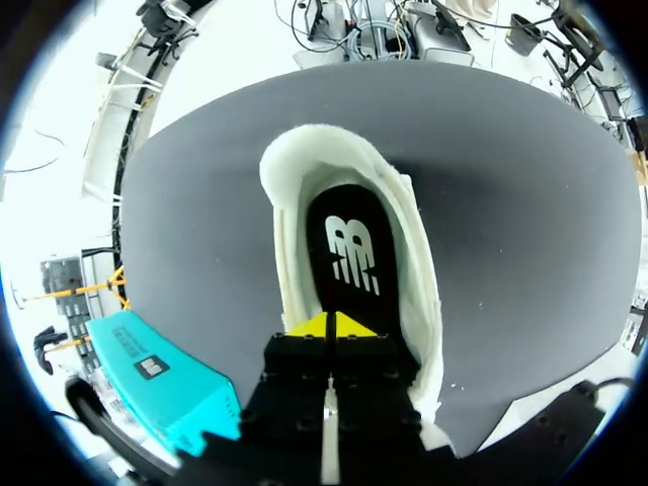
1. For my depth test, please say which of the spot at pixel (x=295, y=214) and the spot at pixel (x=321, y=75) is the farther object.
The spot at pixel (x=321, y=75)
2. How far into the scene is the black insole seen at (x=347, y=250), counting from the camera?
13.7 centimetres
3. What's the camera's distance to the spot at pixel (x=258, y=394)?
5.7 centimetres
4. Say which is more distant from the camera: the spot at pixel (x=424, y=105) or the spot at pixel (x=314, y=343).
The spot at pixel (x=424, y=105)
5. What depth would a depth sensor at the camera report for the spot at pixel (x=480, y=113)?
14.1 centimetres
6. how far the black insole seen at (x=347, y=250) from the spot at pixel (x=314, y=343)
7.1 centimetres
